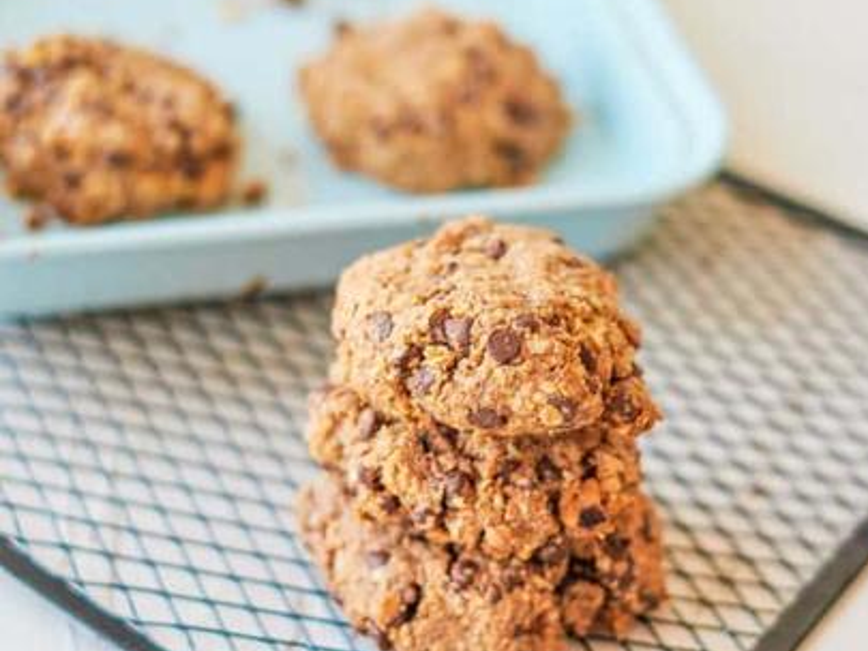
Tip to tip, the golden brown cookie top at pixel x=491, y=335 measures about 5.8 centimeters.
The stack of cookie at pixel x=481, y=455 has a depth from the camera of 46.5 centimeters.
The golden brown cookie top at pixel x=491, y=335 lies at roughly 44.7 centimeters from the camera.
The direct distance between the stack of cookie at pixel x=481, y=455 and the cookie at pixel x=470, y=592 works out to 3.0 centimeters.
